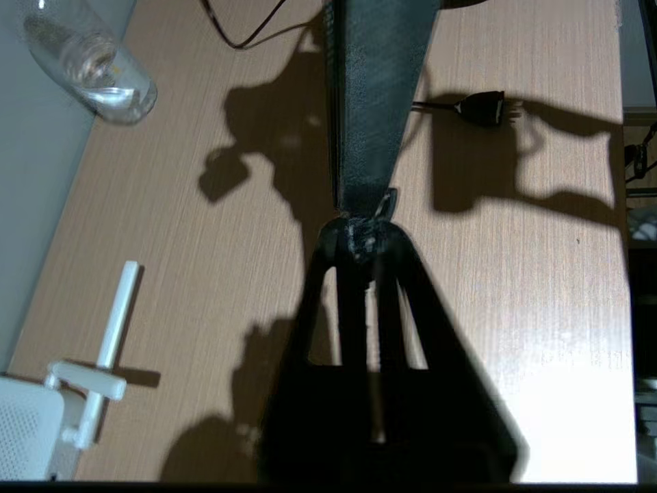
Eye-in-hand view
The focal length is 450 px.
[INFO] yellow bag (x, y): yellow bag not found
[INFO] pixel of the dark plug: [486, 109]
